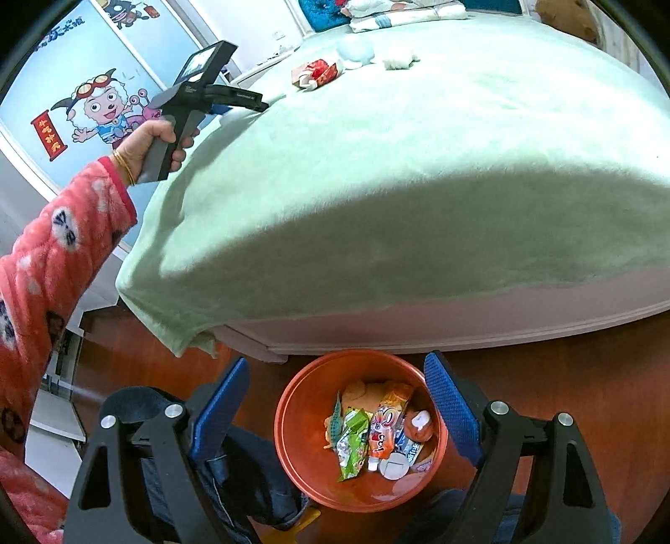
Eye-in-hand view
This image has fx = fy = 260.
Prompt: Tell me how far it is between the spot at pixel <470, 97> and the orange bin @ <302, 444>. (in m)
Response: 0.484 m or so.

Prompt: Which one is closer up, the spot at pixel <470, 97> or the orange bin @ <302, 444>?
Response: Closer: the spot at pixel <470, 97>

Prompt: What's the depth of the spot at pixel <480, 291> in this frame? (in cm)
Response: About 23.1 cm.

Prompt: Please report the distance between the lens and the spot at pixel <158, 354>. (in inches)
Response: 37.2 in from the camera.

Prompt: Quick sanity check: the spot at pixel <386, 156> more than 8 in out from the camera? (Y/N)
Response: N

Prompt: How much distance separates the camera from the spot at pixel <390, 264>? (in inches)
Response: 8.3 in.

